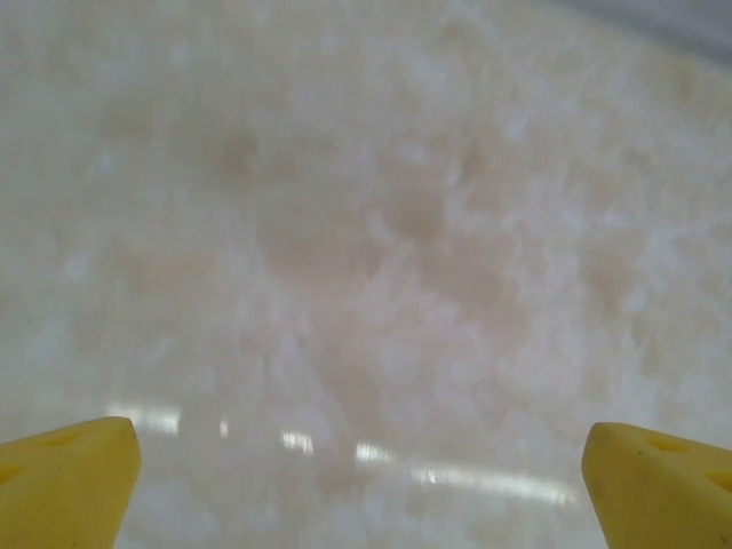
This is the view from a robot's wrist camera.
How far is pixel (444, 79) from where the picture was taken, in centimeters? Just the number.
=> 29.9
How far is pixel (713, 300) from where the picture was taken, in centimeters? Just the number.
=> 30.8
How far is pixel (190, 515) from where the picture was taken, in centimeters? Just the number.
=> 21.0
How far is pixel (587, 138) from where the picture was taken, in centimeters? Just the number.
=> 31.2
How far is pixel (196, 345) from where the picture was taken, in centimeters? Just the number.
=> 22.8
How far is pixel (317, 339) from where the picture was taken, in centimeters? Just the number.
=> 24.3
